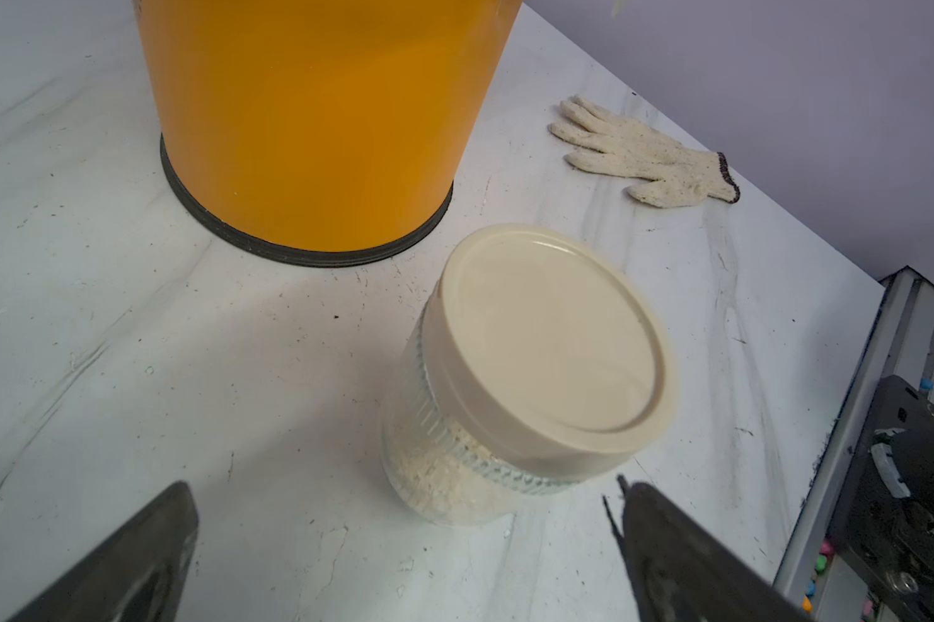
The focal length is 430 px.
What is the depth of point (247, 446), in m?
0.22
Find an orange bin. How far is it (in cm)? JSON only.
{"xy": [322, 43], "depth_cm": 18.6}
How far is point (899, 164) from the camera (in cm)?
46.6
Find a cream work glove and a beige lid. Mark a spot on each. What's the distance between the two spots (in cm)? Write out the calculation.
Cream work glove: pixel (629, 150), depth ≈ 47.5 cm
Beige lid: pixel (545, 344), depth ≈ 12.9 cm
Offset in the image plane ≈ 24.6 cm
Depth offset = 47.5 - 12.9 = 34.6 cm
Total distance = √(offset in the image plane² + depth offset²) = √(24.6² + 34.6²) = 42.5 cm
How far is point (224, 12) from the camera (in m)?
0.18
